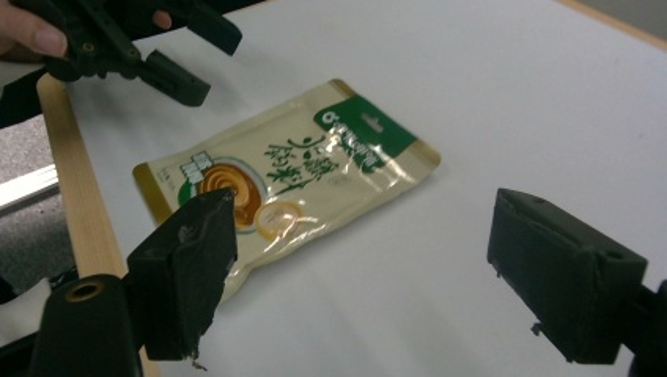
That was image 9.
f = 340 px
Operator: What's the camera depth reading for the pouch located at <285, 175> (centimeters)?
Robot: 23.3 centimeters
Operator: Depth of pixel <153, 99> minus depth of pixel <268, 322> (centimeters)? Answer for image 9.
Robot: 10.3 centimeters
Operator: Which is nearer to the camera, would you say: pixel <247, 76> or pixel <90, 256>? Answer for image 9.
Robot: pixel <90, 256>
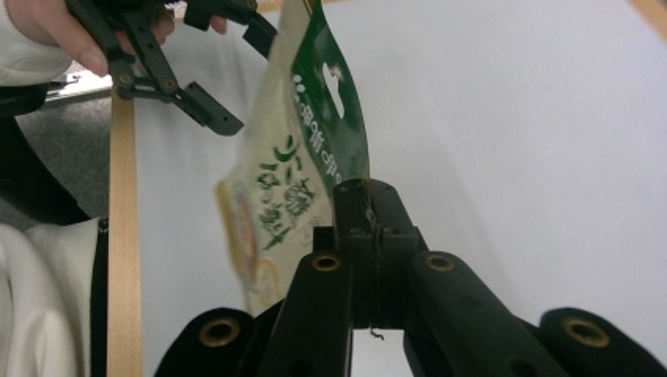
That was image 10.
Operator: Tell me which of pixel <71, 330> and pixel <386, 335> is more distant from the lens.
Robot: pixel <71, 330>
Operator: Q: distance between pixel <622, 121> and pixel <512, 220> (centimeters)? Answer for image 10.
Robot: 14.6 centimeters
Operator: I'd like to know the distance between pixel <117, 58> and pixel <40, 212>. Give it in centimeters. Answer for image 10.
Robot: 31.9 centimeters
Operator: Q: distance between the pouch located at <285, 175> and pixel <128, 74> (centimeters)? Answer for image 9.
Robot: 11.7 centimeters
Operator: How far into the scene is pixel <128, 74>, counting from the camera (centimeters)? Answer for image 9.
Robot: 21.4 centimeters
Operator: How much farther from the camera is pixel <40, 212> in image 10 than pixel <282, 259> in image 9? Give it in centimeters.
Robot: 18.6 centimeters
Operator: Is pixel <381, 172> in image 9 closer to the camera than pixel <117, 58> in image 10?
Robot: no
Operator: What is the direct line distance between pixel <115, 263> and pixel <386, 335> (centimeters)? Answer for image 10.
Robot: 20.0 centimeters
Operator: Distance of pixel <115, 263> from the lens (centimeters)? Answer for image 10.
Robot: 24.7 centimeters
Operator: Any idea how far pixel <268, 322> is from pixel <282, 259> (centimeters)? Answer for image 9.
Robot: 3.8 centimeters
